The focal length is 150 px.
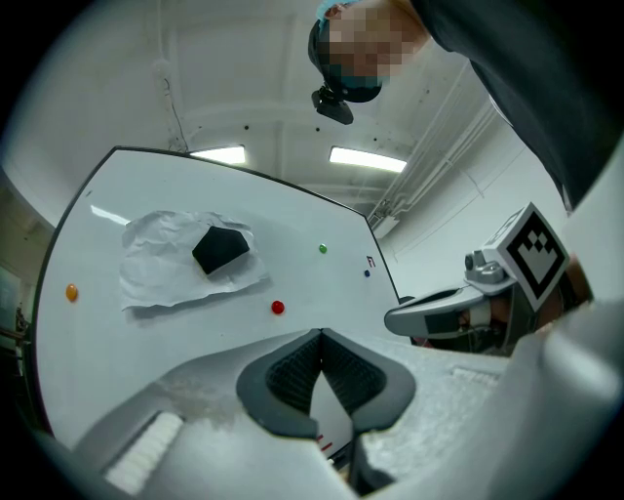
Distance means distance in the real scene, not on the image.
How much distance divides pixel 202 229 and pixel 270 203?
0.763 ft

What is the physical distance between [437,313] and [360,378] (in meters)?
0.095

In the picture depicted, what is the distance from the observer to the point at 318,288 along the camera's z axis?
409 mm

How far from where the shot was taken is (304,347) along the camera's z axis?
0.083 m

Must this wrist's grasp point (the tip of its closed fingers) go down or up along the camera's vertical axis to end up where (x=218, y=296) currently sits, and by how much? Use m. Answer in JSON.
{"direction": "down", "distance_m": 0.032}

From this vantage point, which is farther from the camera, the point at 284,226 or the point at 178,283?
the point at 284,226

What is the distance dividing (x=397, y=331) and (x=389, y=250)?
14.040 feet

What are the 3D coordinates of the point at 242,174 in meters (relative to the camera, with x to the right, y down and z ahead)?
(-0.250, -0.273, 0.443)

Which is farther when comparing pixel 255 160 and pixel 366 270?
pixel 255 160

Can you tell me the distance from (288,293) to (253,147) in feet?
8.635

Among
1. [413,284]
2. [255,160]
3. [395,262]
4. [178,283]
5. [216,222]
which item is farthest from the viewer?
[395,262]

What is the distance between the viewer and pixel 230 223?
1.077 ft

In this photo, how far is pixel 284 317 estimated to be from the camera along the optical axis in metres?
0.312

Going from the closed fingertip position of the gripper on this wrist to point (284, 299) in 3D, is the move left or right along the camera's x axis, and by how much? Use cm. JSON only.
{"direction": "left", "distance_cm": 7.9}

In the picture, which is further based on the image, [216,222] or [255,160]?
[255,160]

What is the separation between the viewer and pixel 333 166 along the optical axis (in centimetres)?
259.7

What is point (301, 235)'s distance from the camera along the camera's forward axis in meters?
0.471

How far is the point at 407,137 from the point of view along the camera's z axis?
210.8cm

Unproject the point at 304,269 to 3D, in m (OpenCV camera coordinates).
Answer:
(-0.027, 0.046, 0.416)

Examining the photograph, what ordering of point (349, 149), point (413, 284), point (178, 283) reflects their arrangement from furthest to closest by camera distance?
1. point (413, 284)
2. point (349, 149)
3. point (178, 283)

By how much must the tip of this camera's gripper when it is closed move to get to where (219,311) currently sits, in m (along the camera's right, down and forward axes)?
(-0.190, 0.058, 0.133)

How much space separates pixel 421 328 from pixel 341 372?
9.0 cm

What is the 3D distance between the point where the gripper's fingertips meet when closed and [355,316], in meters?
0.382

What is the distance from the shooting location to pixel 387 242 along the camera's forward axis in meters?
3.930

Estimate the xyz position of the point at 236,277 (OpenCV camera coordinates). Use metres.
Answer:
(-0.167, 0.053, 0.291)

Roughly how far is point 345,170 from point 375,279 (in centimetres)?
276.6

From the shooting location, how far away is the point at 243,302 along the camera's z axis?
0.278 m
